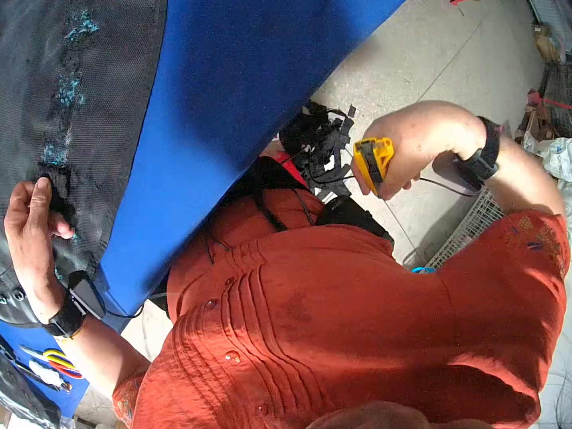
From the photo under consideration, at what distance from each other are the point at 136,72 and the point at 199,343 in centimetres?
26.4

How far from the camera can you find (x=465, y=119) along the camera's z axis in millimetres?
172

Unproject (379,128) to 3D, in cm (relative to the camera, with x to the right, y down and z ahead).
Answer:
(9.9, -8.9, 23.2)

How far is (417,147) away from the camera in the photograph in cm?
20.4

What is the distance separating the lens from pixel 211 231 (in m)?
0.326

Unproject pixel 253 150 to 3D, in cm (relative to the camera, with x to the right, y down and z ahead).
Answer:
(-3.4, -7.0, 25.9)

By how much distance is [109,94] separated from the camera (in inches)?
6.95

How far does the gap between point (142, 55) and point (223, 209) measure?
0.232 meters

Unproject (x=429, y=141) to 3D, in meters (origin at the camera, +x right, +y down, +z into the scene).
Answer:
(0.138, -0.069, 0.197)

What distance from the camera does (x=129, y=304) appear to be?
0.946 ft

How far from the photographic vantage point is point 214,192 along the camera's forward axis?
0.266 metres

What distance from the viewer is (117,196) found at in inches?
8.57

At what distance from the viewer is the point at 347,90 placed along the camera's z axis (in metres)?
0.947

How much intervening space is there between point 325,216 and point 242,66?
9.75 inches

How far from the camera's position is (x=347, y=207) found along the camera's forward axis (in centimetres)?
42.4
